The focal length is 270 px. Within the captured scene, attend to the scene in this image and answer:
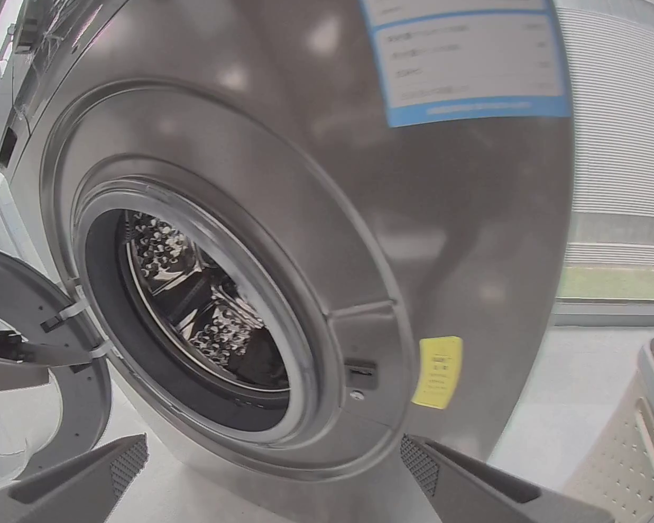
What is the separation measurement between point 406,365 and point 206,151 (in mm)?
158

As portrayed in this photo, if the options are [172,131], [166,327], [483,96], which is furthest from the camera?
[166,327]

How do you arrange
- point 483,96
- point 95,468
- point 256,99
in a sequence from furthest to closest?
point 256,99 > point 483,96 > point 95,468

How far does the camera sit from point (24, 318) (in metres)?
0.220

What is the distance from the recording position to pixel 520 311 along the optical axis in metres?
0.109

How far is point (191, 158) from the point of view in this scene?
139mm

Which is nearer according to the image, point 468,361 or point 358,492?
point 468,361

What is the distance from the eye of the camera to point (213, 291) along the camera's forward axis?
574mm

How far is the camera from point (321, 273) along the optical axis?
0.476 ft

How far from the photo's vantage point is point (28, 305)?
0.224 m

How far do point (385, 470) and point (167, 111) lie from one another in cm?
30.3

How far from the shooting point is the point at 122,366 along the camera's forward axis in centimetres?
34.0

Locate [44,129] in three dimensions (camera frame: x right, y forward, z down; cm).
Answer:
(-24.2, 15.4, -13.4)

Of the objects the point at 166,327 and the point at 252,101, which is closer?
the point at 252,101

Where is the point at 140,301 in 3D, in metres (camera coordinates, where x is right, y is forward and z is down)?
(-0.272, 0.341, 0.053)

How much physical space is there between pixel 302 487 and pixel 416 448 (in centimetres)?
30.5

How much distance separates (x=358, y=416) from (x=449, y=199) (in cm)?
16.1

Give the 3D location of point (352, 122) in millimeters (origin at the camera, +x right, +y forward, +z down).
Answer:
(11, 101, -52)

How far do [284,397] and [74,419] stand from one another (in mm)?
350

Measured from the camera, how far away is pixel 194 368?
14.39 inches

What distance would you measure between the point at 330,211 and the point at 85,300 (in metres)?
0.389

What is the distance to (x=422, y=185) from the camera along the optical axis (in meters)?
0.104

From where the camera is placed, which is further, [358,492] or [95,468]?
[358,492]
